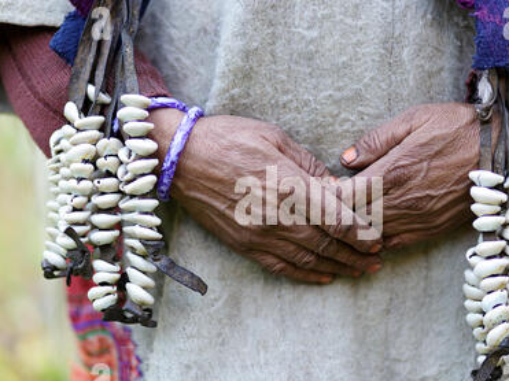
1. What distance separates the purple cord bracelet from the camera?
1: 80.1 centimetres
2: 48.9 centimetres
1
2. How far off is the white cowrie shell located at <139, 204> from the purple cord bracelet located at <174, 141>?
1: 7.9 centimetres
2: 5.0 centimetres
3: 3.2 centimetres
2
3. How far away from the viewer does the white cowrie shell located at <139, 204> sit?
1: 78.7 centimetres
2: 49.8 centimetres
1
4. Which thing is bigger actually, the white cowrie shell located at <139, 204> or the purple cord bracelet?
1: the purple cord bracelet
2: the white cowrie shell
1
